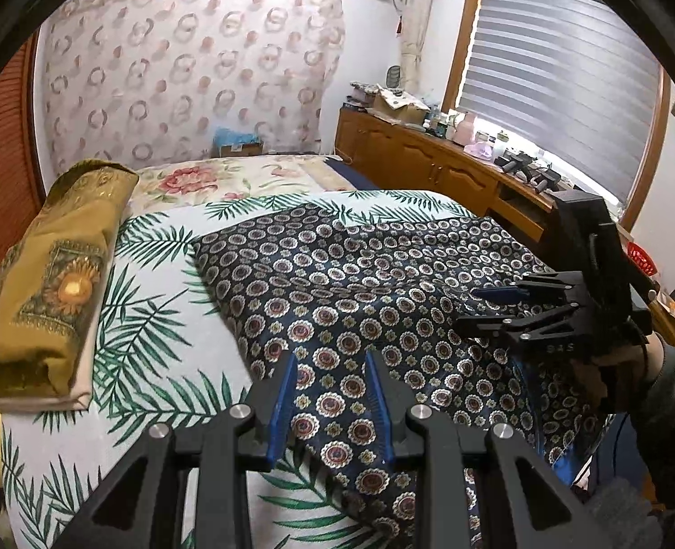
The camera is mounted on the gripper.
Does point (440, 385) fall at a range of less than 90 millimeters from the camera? no
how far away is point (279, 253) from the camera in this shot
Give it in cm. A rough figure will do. I'd estimate 24 centimeters.
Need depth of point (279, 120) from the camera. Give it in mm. Point (279, 120) sits about 1799 millimeters away.
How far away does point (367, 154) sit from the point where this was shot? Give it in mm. Maybe 1877 millimeters.
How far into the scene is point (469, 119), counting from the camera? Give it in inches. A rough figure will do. I'd say 54 inches.
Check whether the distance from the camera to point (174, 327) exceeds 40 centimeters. no
